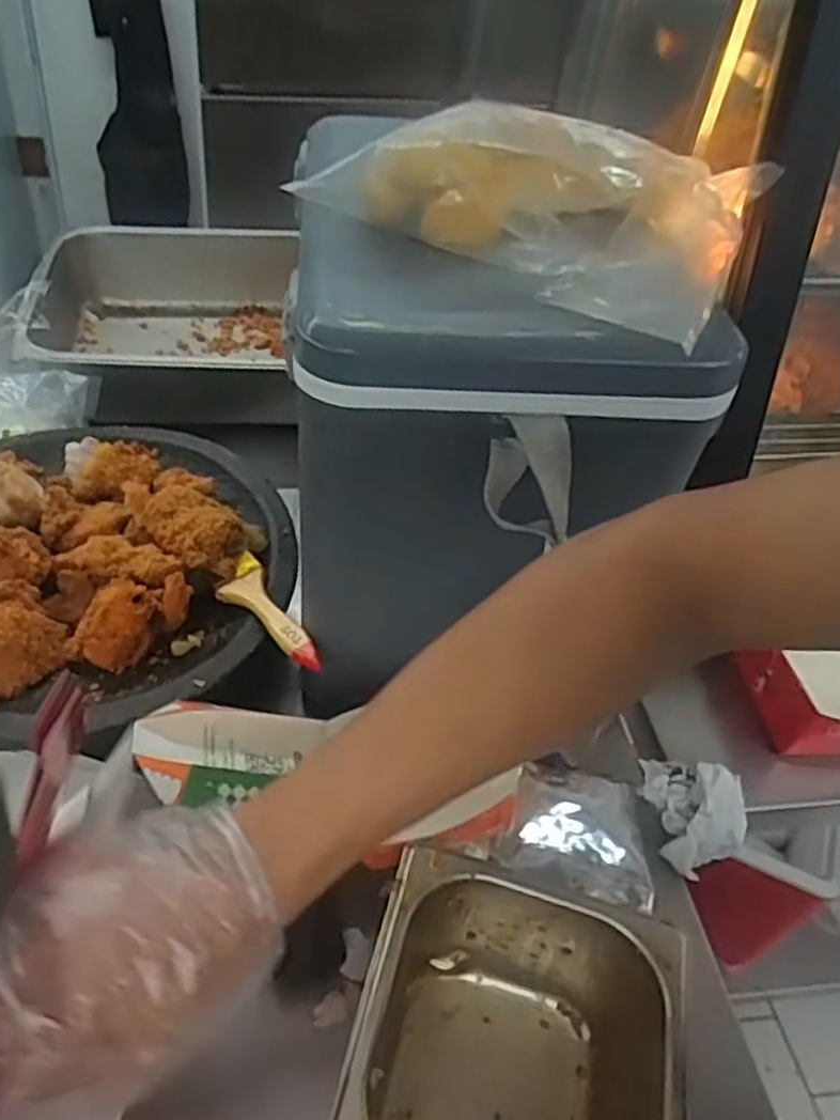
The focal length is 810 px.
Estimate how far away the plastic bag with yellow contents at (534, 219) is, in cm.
48.4
